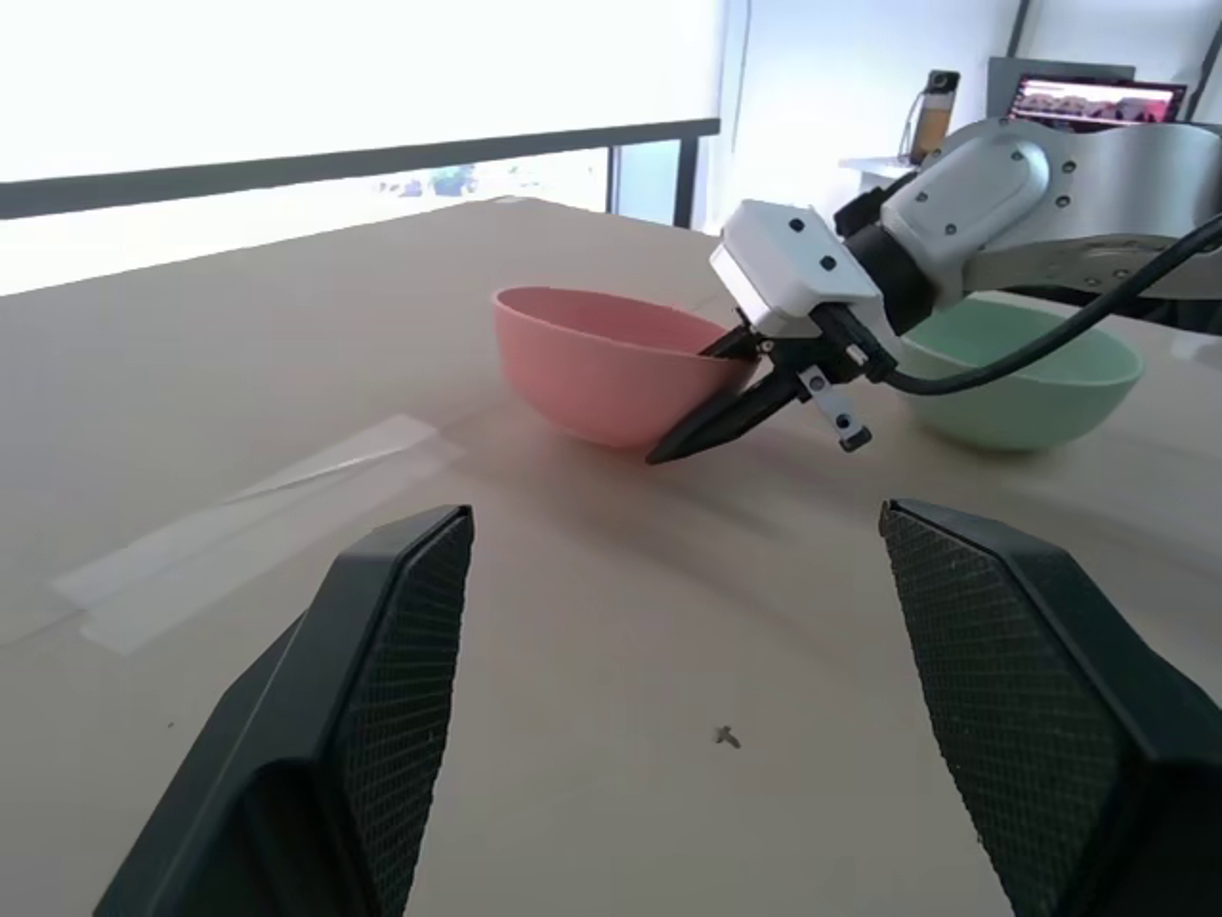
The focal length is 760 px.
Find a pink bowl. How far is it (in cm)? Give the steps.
Position in the image: (613, 367)
Edges: (500, 348), (715, 391)
Size in pixels = sqrt((715 - 500)^2 + (391 - 348)^2) = 219 px
Real size ≈ 10.2 cm
Depth = focal length * real size / size in pixels = 760 * 10.2 / 219 = 35.4 cm
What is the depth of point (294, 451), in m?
0.391
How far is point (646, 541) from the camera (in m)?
0.334
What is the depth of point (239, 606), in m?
0.291
